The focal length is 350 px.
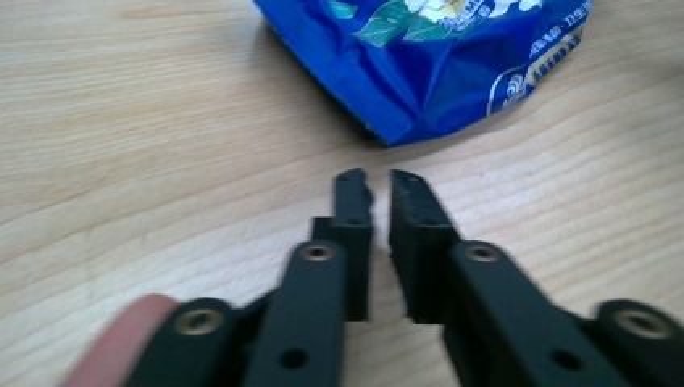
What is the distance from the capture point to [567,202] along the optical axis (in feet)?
0.42

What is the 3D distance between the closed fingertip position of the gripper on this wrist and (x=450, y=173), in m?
0.04

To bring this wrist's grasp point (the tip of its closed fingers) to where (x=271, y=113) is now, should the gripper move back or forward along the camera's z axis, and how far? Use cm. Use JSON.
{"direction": "forward", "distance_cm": 2.5}

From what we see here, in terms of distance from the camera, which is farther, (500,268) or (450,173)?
(450,173)

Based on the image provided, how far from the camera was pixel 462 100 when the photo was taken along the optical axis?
0.419ft

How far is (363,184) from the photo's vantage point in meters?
0.10

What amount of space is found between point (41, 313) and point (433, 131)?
0.13 meters

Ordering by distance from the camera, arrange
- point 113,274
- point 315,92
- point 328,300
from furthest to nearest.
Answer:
point 315,92
point 113,274
point 328,300

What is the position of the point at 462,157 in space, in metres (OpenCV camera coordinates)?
(0.047, -0.014, 0.136)

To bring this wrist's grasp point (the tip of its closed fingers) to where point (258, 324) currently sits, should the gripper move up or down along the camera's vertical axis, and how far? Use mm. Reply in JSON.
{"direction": "down", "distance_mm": 17}

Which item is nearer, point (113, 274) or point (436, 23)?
point (113, 274)

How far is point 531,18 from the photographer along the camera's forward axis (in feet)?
0.44

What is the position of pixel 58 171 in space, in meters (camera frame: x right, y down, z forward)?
(-0.097, -0.008, 0.120)

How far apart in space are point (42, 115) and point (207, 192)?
73mm

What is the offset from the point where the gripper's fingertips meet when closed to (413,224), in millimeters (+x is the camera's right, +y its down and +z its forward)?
(6, -1, -38)

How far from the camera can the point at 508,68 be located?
0.442 ft

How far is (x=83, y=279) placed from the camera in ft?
0.34

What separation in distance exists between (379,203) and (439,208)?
0.099ft

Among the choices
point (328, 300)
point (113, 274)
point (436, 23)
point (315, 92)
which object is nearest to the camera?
point (328, 300)

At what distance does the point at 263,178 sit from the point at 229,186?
1.2cm

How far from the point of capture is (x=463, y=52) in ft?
0.41

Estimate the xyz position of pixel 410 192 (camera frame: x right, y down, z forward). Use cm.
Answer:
(1.7, 0.0, 8.9)

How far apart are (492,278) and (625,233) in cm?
9.7

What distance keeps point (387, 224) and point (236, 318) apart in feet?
0.18

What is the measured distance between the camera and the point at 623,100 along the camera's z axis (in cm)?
15.9

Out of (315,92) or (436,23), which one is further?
(315,92)

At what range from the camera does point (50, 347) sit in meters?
0.09
